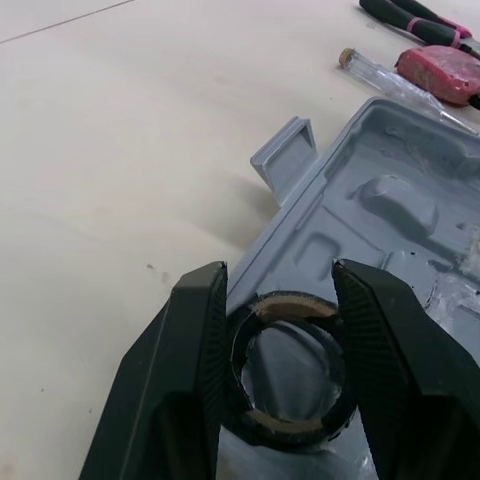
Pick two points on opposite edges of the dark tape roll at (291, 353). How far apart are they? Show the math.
True size ≈ 4.2 cm
Opposite edges: (288, 450), (294, 292)
Apparent size = √((294 - 288)² + (450 - 292)²) = 158 px
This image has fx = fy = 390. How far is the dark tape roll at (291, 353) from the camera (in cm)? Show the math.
Distance = focal length · true size / apparent size = 390 · 4.2 / 158 = 10.4 cm
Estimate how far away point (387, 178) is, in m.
0.169
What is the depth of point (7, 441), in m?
0.095
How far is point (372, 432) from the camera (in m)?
0.073
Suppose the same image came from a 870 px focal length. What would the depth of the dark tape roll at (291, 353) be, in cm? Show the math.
Distance = focal length · true size / apparent size = 870 · 4.2 / 158 = 23.1 cm
